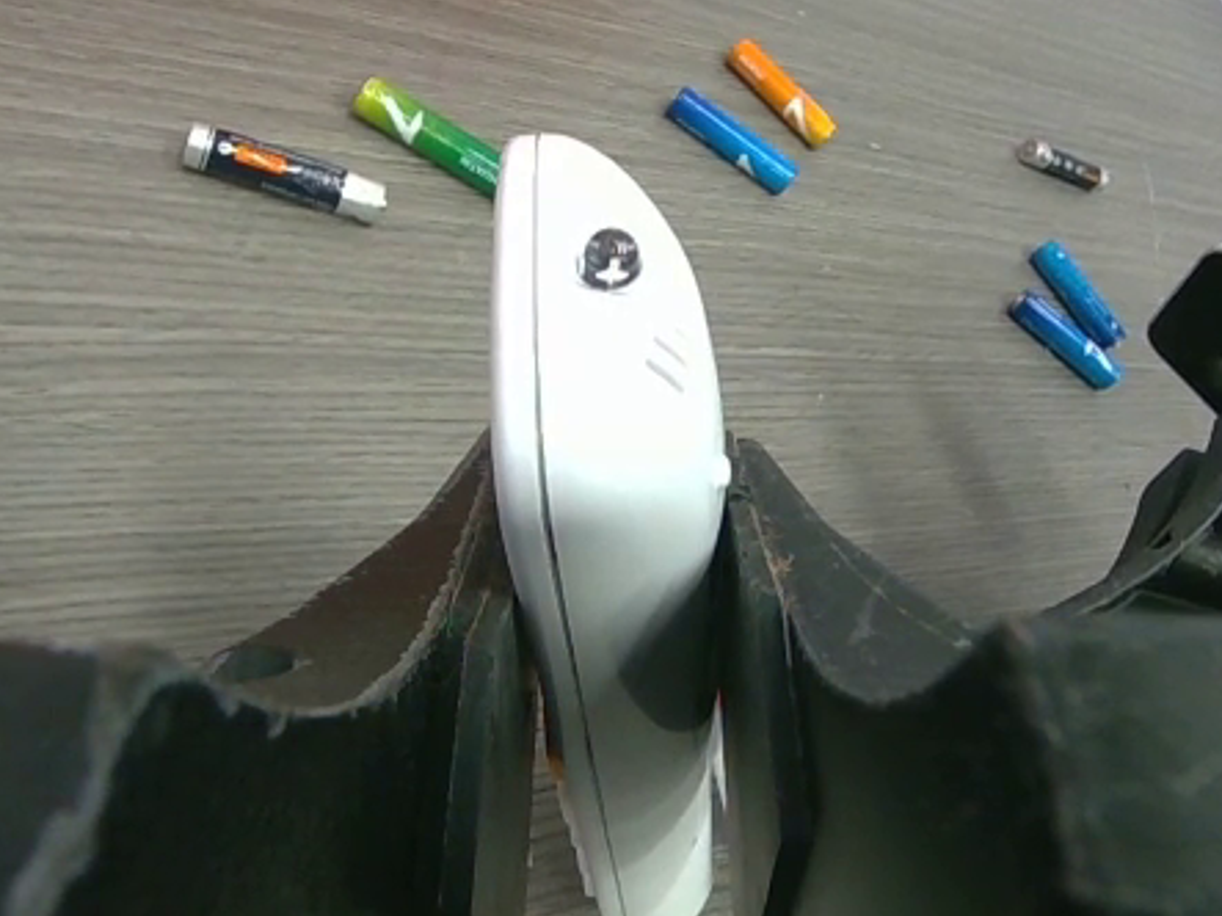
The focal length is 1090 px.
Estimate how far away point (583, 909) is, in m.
0.19
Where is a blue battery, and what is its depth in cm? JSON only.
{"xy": [690, 108], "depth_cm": 32.0}
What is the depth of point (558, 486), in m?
0.08
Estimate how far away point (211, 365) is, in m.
0.21
